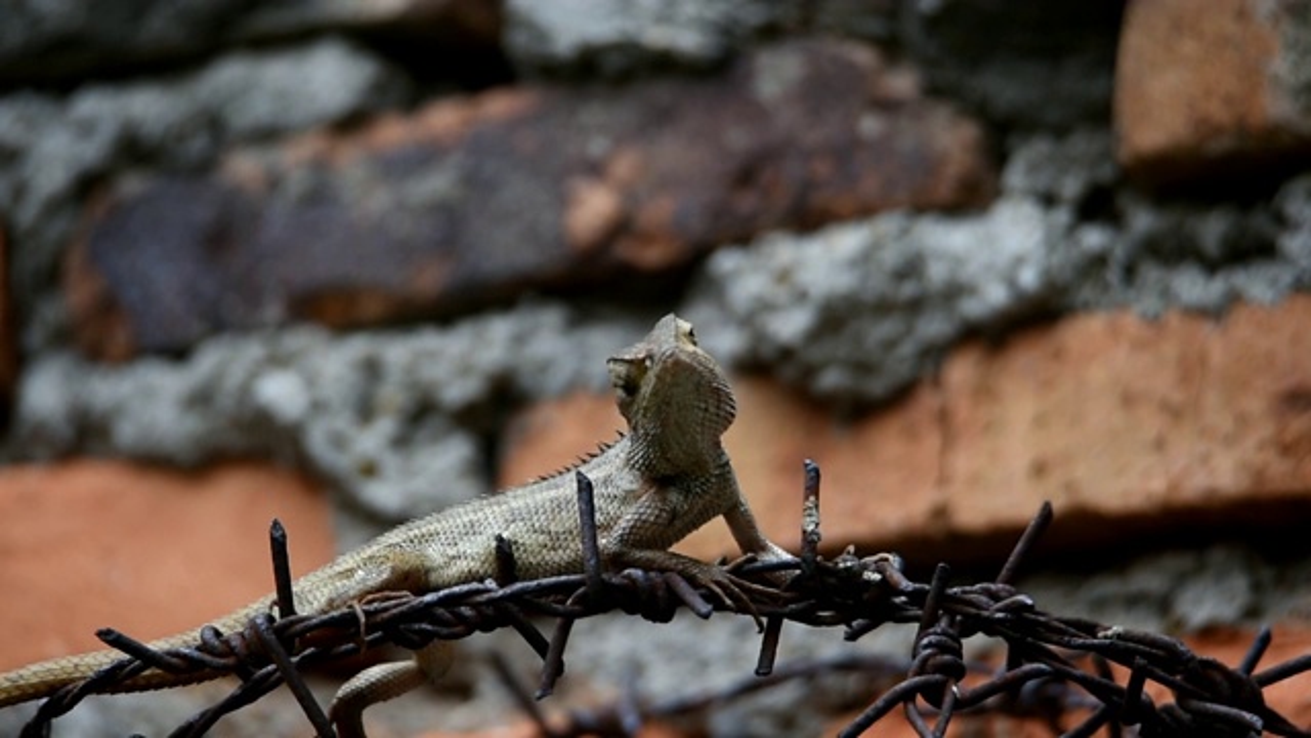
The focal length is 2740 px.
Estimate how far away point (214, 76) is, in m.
0.698
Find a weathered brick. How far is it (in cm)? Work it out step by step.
Position in the image: (521, 197)
Opposite edges: (70, 279), (971, 124)
Span in the image = √((971 − 70)² + (279 − 124)²) = 914 px
Actual span ≈ 21.5 cm
Distance from the camera = focal length × actual span / span in the image = 2740 × 21.5 / 914 = 64.5 cm
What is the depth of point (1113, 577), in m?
0.578
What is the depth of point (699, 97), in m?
0.641
